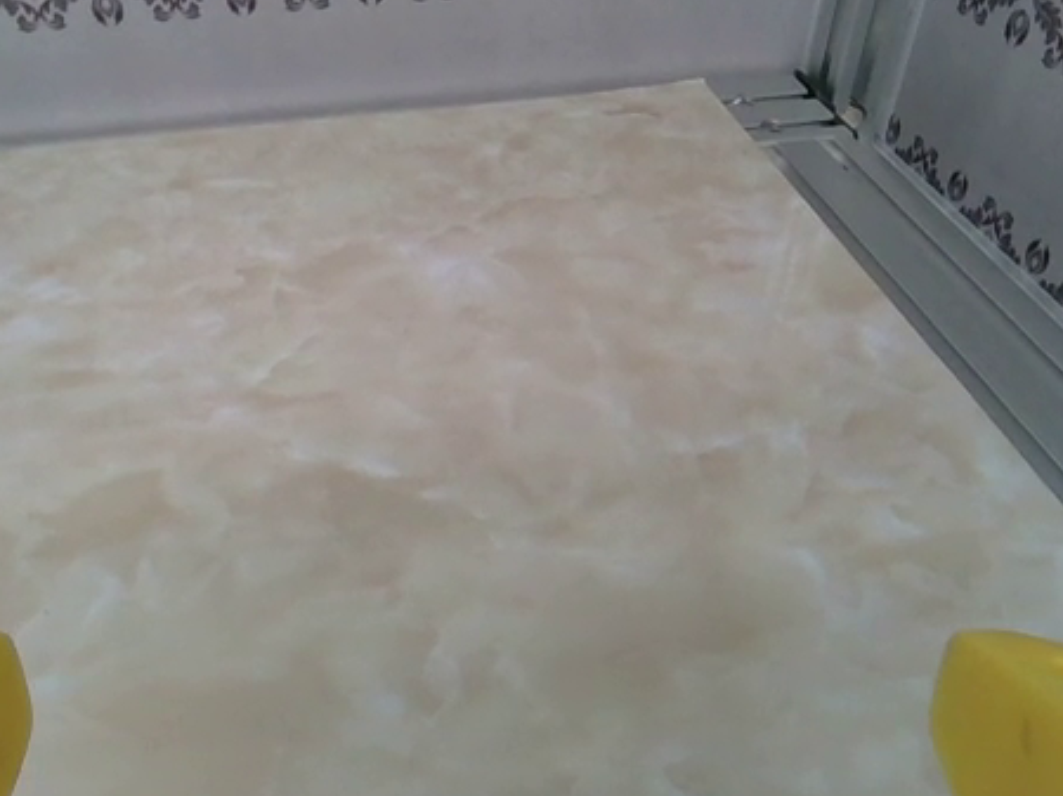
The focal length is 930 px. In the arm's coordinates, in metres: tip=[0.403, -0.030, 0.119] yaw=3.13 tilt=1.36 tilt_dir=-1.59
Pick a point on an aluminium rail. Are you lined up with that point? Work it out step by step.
Aluminium rail: at (1000, 343)
Where the gripper would land if lowered straight down: below the picture
Offset right in the picture ≈ 0.195 m
Offset up in the picture ≈ 0.210 m
Picture right, in the arm's axes = (cos(yaw), sin(yaw)) = (cos(3.13), sin(3.13)) = (-1.000, 0.012)
Picture up, in the arm's axes = (-sin(yaw), cos(yaw)) = (-0.012, -1.000)
Move = offset right × picture right + offset up × picture up = 0.195 × (-1.000, 0.012) + 0.210 × (-0.012, -1.000) = (-0.198, -0.208) m
Goal = tip + move = (0.403, -0.030) + (-0.198, -0.208) = (0.205, -0.238) m
Distance to move = √((-0.198)² + (-0.208)²) = 0.287 m
Lined up (within 0.02 m)? 0.287 ≥ 0.02, so no
